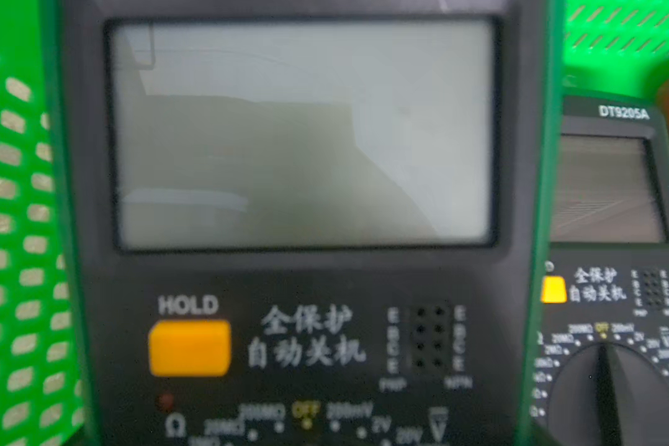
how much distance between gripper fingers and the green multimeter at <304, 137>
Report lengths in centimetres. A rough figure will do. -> around 7 cm
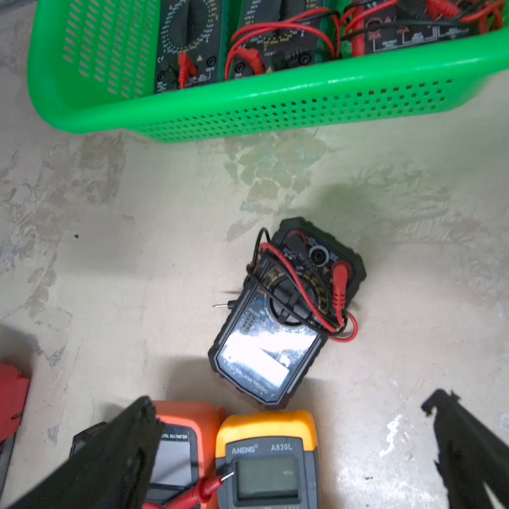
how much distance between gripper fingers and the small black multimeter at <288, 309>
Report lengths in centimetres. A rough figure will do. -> around 9 cm
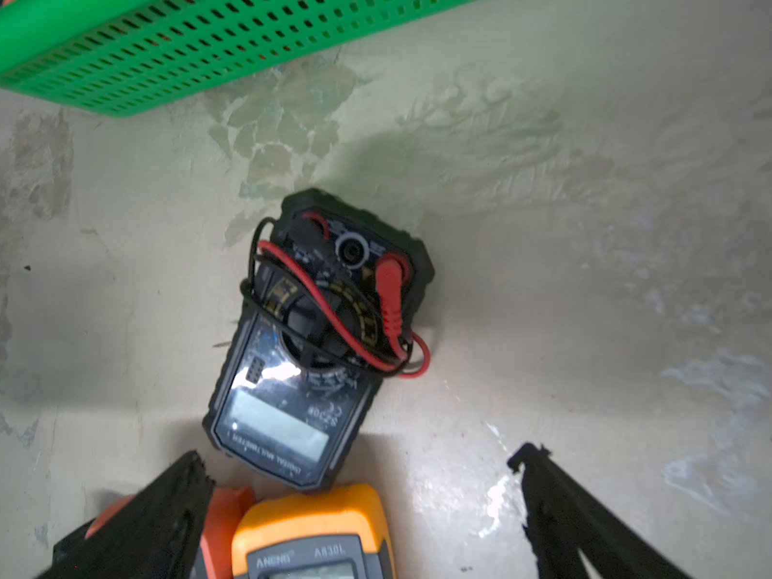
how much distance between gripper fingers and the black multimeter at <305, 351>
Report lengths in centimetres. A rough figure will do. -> around 5 cm
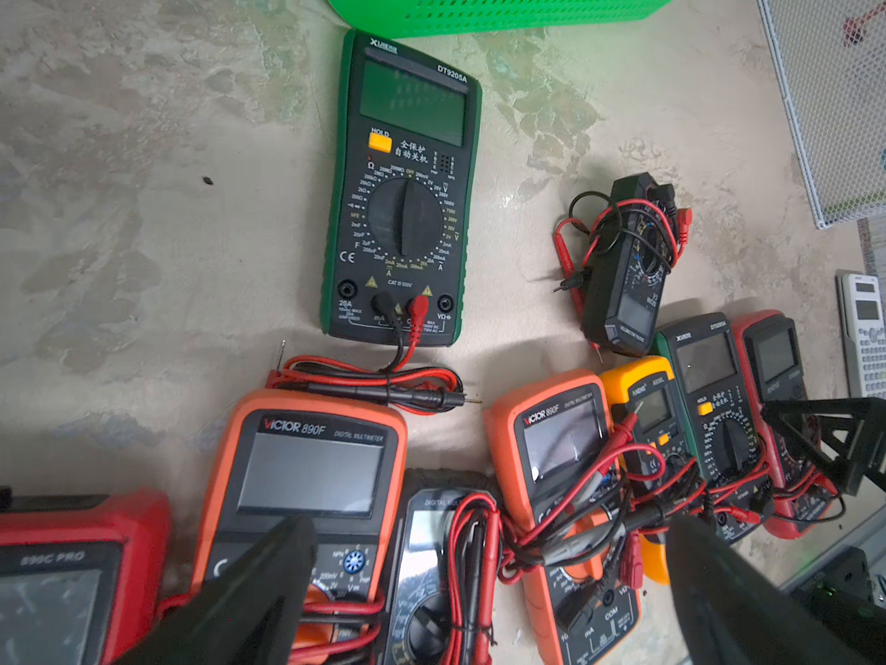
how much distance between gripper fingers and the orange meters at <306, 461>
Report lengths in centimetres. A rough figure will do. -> around 11 cm
